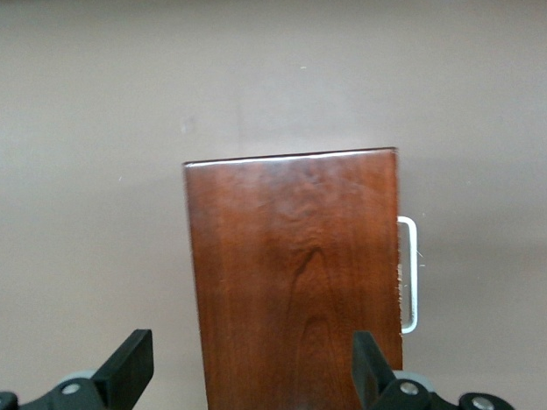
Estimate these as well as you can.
Input: Tell me the distance from the viewpoint to the spot at pixel 33,230. Measure in cm. Just the number.
Output: 67
Input: For the log: distance between the spot at pixel 398,110 and the spot at pixel 83,37 (cm)? Just the number.
Output: 58
Input: Is the gap between the camera and the spot at pixel 166,244 smaller than 40 cm?
Output: no
